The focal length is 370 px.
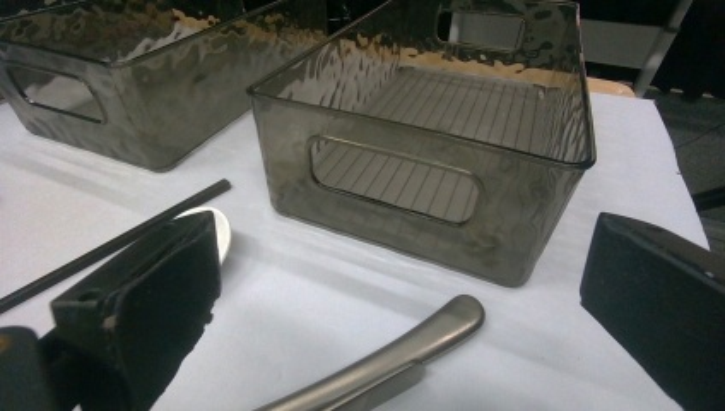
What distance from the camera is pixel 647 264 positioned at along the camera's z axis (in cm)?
6.7

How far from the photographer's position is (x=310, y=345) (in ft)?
0.535

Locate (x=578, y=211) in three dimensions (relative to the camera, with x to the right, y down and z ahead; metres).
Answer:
(0.134, 0.004, 0.229)

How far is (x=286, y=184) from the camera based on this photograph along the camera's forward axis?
0.204 meters

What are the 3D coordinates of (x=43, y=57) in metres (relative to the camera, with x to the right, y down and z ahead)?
(-0.195, -0.090, 0.226)

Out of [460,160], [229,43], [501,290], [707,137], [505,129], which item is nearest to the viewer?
[460,160]

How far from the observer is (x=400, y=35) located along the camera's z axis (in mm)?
372

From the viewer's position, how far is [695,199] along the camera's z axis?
3.537ft

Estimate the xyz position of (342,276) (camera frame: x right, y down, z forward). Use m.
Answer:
(-0.010, 0.037, 0.191)

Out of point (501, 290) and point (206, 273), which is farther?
point (501, 290)

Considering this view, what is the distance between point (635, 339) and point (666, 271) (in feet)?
0.053

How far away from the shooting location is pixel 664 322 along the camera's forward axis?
0.064 meters

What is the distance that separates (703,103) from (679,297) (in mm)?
2340

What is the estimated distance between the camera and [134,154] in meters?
0.253

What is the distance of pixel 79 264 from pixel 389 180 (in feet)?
0.593

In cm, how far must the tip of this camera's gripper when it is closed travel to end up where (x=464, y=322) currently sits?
7.8

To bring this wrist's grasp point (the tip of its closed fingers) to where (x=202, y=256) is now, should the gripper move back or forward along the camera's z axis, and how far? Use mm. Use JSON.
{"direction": "back", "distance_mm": 35}

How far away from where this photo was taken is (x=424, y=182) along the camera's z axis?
0.246 metres

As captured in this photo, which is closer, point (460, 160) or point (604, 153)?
point (460, 160)

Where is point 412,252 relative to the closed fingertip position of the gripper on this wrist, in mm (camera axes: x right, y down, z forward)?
(18, 19, 85)

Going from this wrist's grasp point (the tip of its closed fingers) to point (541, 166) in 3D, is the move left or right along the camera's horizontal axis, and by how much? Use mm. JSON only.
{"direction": "right", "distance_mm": 58}

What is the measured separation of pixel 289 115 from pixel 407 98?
197 millimetres

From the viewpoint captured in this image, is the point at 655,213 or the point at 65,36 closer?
the point at 655,213

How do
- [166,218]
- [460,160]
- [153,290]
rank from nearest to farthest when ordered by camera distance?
[153,290] → [460,160] → [166,218]

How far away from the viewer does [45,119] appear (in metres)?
0.272

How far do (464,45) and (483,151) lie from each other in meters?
0.282

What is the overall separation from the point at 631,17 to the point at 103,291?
1838 millimetres
